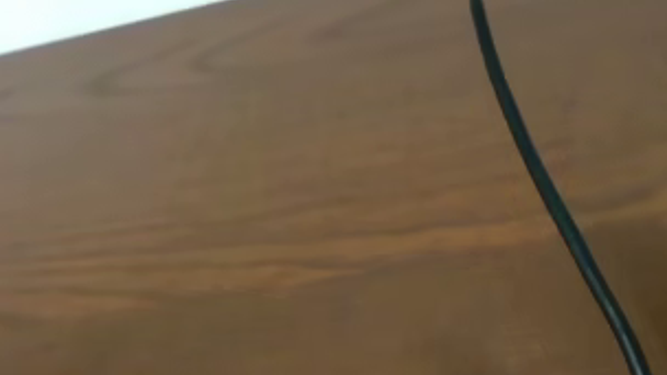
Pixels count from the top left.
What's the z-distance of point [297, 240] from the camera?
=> roughly 37.0 cm
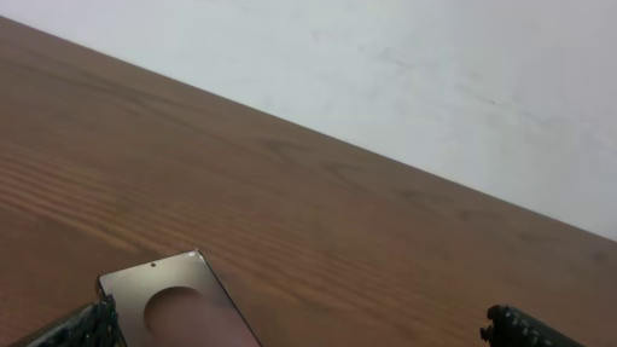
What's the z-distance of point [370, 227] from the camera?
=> roughly 44.7 cm
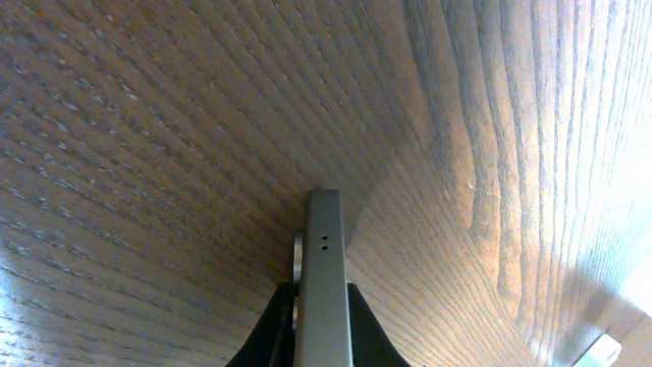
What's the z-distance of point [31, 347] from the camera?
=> roughly 7.1 cm
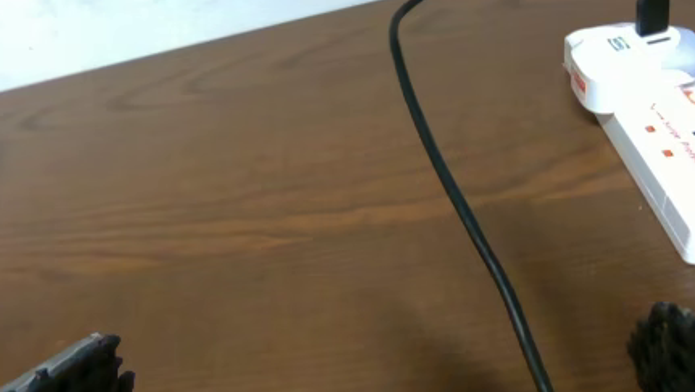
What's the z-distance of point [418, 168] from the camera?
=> roughly 36.0 cm
